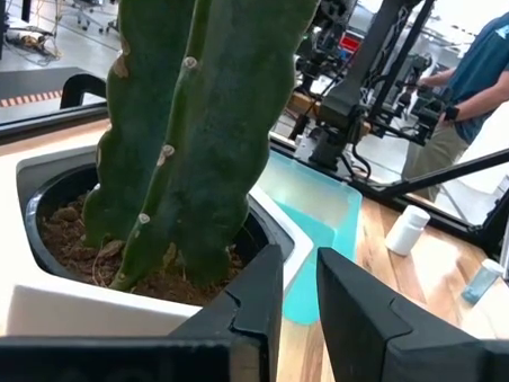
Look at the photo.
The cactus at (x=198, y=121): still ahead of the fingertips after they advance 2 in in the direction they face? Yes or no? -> no
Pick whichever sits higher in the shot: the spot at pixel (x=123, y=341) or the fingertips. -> the fingertips
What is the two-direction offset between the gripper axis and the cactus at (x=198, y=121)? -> 1.4 in to the left; 1.5 in up
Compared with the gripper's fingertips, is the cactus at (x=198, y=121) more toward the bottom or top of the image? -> top
